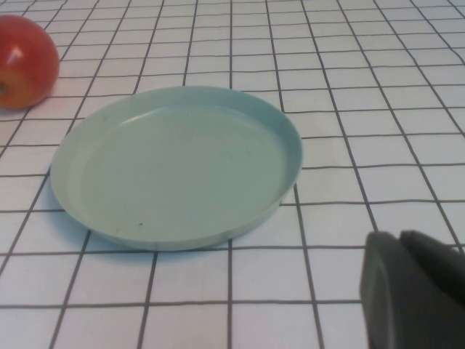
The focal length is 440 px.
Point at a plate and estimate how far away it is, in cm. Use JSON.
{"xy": [176, 167], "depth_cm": 35.2}
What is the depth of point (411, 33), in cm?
54.5
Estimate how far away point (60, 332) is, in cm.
25.1
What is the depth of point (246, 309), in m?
0.256
